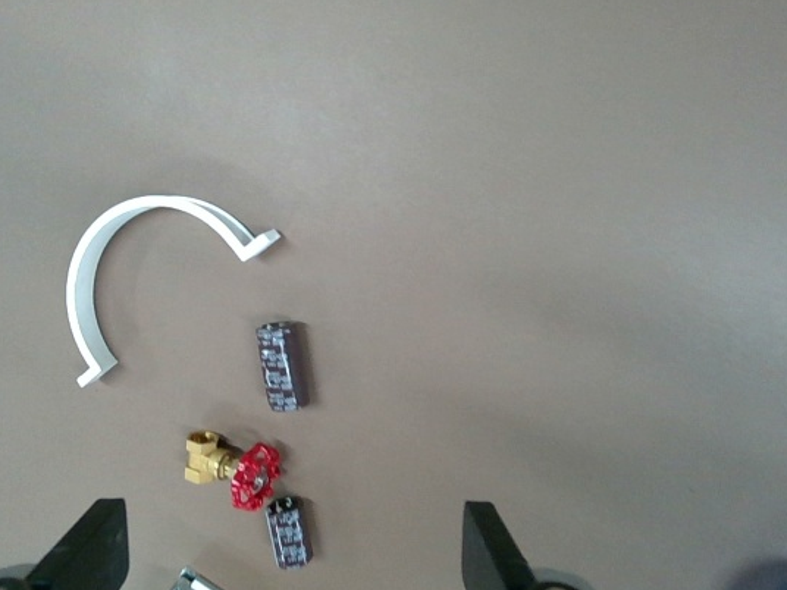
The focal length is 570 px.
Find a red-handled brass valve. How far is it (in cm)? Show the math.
Pixel: (259, 465)
Edges: (244, 509), (267, 445)
Size in pixels = √((267 - 244)² + (509 - 445)²) = 68 px
True size ≈ 4.8 cm
Distance = focal length · true size / size in pixels = 570 · 4.8 / 68 = 40.2 cm
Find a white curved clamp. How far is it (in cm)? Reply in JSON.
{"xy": [82, 270], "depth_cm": 43.5}
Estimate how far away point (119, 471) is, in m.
0.483
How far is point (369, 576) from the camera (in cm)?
45.0
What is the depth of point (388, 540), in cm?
44.0
